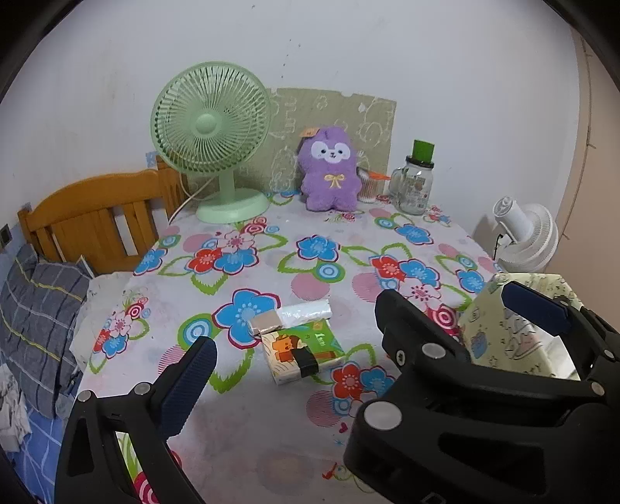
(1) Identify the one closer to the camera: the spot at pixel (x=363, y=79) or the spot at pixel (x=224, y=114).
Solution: the spot at pixel (x=224, y=114)
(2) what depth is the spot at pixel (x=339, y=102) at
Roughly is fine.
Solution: 49 cm
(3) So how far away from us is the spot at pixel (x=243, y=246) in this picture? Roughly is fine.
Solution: 40 cm
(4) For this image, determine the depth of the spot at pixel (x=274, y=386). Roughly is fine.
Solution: 21 cm
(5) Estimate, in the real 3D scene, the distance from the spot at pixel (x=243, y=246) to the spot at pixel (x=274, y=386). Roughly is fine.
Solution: 26 cm
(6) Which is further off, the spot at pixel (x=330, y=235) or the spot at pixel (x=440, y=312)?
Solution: the spot at pixel (x=330, y=235)
